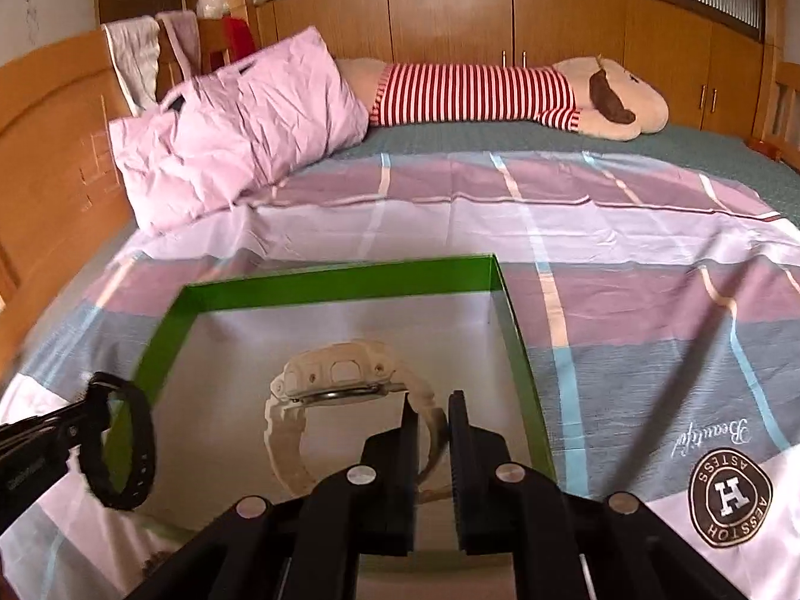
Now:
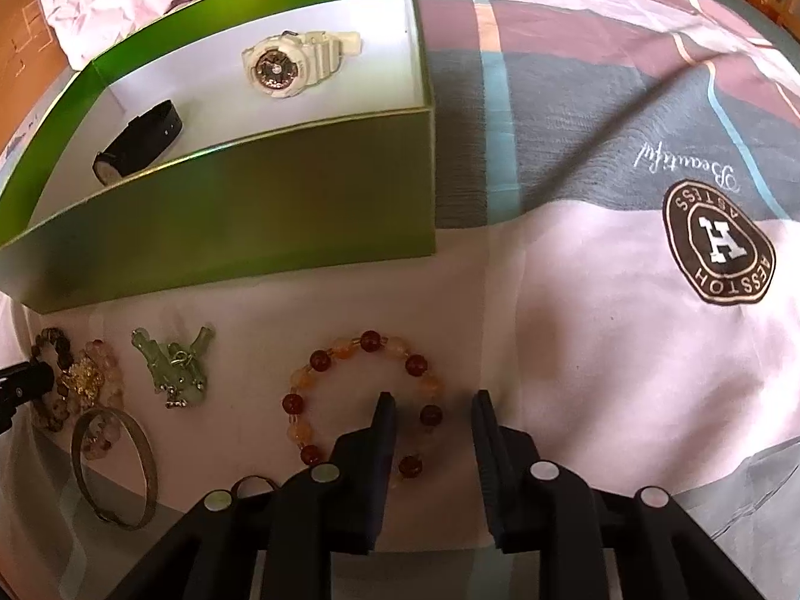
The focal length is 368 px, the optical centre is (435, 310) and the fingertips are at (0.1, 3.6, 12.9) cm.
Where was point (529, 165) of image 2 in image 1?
[596, 476]
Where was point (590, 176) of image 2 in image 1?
[640, 488]
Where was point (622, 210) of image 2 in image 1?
[659, 499]
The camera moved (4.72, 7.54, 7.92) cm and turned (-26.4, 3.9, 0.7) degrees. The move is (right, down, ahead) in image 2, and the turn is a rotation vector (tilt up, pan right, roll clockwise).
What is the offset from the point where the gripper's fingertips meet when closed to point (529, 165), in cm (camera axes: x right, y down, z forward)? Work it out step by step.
Same point in image 1: (596, 476)
Lens distortion: too large to triangulate
Estimated depth ≈ 16.8 cm
Right of the camera ≈ 4.6 cm
Down from the camera ≈ -7.2 cm
From the fingertips = (right, down, depth) − fingertips = (4.6, -7.2, 16.8) − (0.1, 3.6, 12.9) = (4.5, -10.8, 3.9) cm
Between the fingers? no
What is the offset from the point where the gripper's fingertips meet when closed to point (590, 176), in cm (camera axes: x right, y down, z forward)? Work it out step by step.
Same point in image 1: (640, 488)
Lens distortion: too large to triangulate
Estimated depth ≈ 14.8 cm
Right of the camera ≈ 7.0 cm
Down from the camera ≈ -6.0 cm
From the fingertips = (right, down, depth) − fingertips = (7.0, -6.0, 14.8) − (0.1, 3.6, 12.9) = (6.9, -9.6, 1.9) cm
Between the fingers? no
